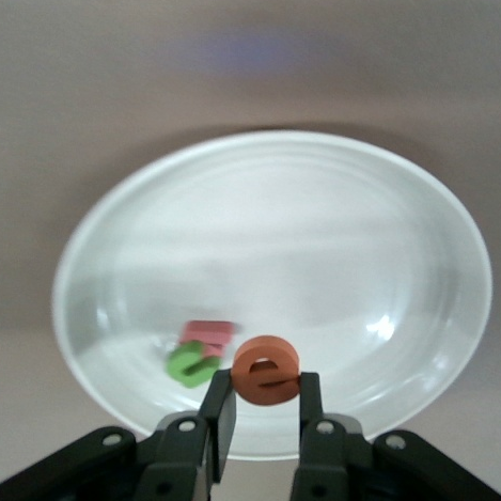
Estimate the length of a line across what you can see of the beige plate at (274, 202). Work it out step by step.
Real size: about 18.8 cm
Edges: (55, 280), (492, 286)
Apparent size = sqrt((492 - 55)^2 + (286 - 280)^2) = 437 px
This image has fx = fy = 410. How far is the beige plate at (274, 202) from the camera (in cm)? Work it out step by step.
Distance = focal length * real size / apparent size = 410 * 18.8 / 437 = 17.6 cm
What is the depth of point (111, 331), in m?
0.200
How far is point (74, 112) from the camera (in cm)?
15.8
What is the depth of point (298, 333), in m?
0.225
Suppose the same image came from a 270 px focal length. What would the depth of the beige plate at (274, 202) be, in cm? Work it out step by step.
Distance = focal length * real size / apparent size = 270 * 18.8 / 437 = 11.6 cm
